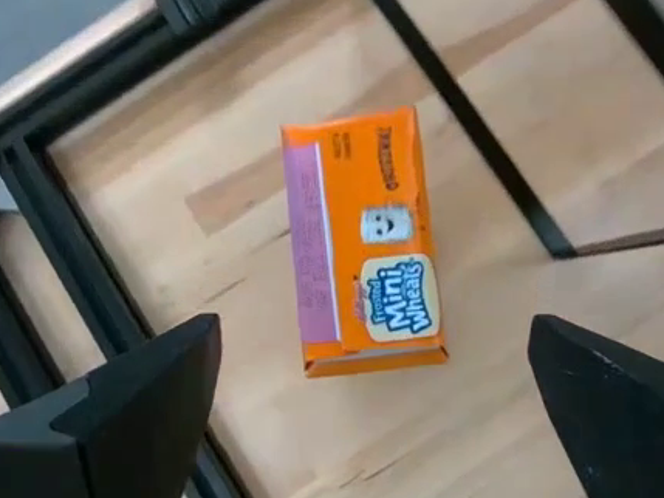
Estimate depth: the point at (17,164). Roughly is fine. about 27 cm
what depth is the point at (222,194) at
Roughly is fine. about 27 cm
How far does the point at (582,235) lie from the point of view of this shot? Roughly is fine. about 25 cm
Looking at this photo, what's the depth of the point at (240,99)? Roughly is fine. about 27 cm
